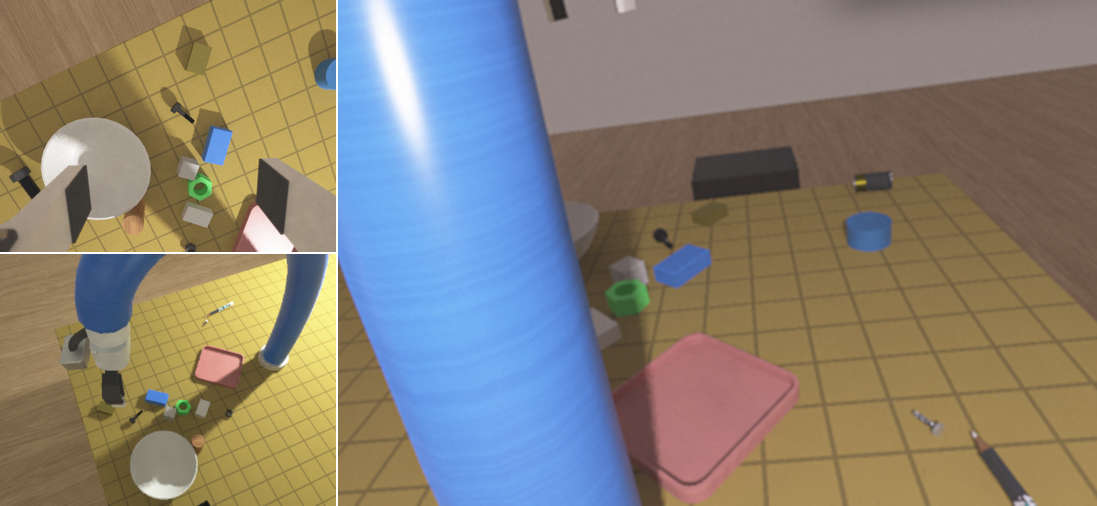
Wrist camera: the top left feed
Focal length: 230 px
Query: In this picture, how far from the camera is the bolt at (181,112)? Answer in a sentence.
Result: The camera is 0.375 metres from the bolt at (181,112).
Query: Distance of the block at (217,144) from the lens? Tell me briefly.
Result: Roughly 0.383 metres.
Query: Is the nut at (202,191) further back in the scene than the cylinder at (134,219)? Answer yes or no.
Result: yes
Query: Give me the range from the camera to the cube at (187,168). Tell me briefly.
Result: About 0.380 metres.
Query: What distance separates the bowl at (105,162) from the camera? Answer in a sentence.
Result: It's 0.394 metres away.
Query: Is distance camera to pixel (158,198) smaller than 0.22 metres? Answer yes or no.
Result: no
